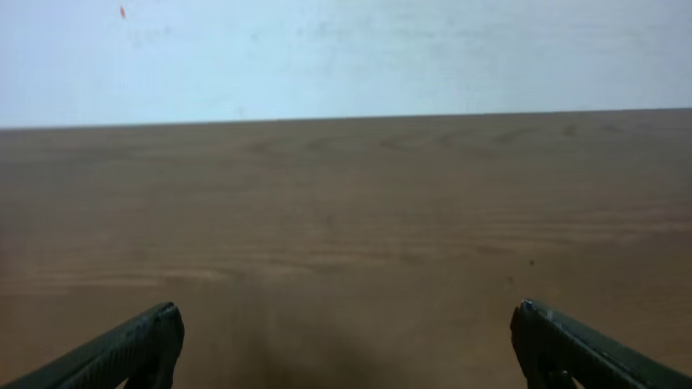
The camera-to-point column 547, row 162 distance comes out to 52 cm.
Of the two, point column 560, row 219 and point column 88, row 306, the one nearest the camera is point column 88, row 306.
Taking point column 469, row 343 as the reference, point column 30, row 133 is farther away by 26 cm.
